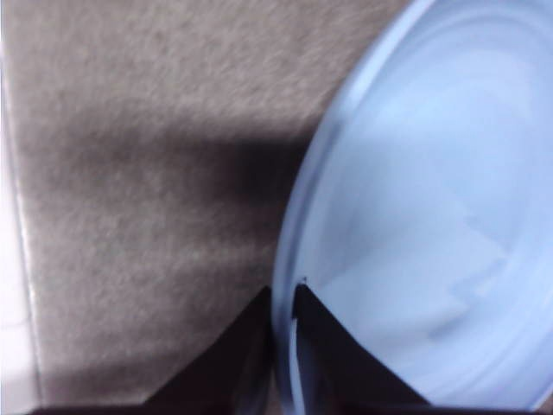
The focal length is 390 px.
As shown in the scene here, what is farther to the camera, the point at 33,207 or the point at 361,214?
the point at 361,214

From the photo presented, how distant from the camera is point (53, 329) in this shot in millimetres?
113

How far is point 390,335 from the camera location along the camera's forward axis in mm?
145

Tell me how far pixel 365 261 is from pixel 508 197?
6.5 centimetres

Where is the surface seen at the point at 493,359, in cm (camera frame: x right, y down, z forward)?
(8.9, 6.5, 16.5)

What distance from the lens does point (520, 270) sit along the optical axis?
0.532 ft

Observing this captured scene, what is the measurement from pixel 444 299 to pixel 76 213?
0.13m

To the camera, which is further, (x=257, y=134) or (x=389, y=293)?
(x=389, y=293)

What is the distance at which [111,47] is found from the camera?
0.10 metres

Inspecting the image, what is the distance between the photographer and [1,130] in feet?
0.31

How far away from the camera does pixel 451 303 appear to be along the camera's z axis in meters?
0.15

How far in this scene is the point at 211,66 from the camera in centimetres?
11.0

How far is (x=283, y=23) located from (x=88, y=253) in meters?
0.09

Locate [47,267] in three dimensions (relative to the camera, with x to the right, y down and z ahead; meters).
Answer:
(-0.065, 0.017, 0.107)

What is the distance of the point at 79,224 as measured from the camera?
10.8 centimetres

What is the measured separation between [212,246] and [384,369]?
0.215 feet

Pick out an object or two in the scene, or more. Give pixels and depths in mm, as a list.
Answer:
- plate [432,217]: 144 mm
